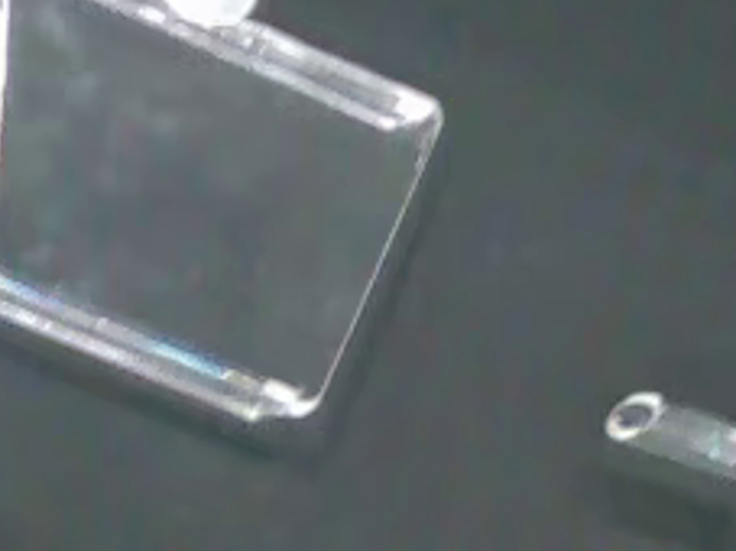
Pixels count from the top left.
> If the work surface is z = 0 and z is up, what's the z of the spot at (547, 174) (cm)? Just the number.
0.0
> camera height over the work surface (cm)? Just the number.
37.3
